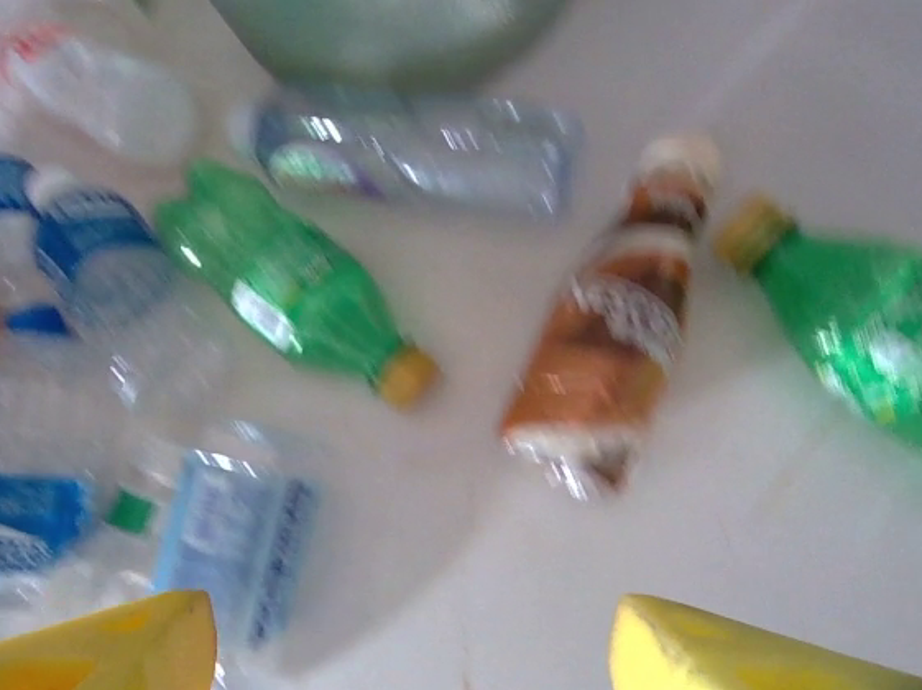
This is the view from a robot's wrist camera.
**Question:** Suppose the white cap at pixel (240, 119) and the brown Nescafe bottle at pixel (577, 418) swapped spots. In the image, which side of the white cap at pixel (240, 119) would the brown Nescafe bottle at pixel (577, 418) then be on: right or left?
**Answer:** left

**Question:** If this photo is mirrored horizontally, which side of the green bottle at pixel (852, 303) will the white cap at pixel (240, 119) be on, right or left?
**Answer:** right

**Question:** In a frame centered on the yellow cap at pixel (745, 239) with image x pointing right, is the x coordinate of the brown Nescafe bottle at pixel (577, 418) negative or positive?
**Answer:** negative

